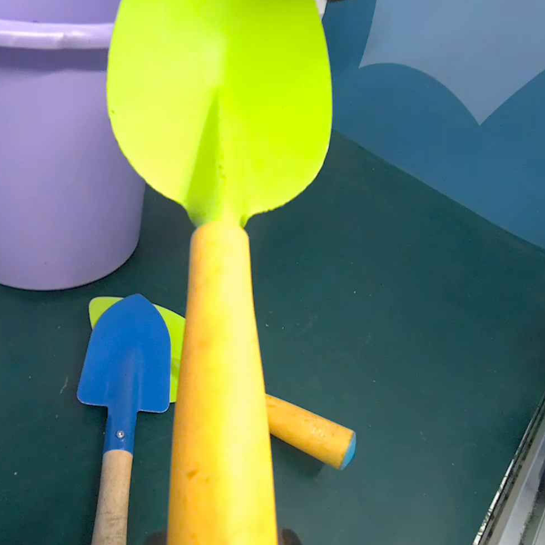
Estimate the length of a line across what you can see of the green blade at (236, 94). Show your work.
Actual size ≈ 7.7 cm
Edge pixels: (107, 94), (331, 94)
Size in the image = 331 - 107 = 224 px
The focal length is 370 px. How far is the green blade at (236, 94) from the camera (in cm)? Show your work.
Distance from the camera = focal length · actual size / size in the image = 370 · 7.7 / 224 = 12.7 cm
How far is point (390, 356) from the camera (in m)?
0.32
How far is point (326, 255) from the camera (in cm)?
39.0
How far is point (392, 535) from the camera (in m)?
0.23
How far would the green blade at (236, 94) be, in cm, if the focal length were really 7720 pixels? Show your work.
Distance from the camera = focal length · actual size / size in the image = 7720 · 7.7 / 224 = 265.4 cm
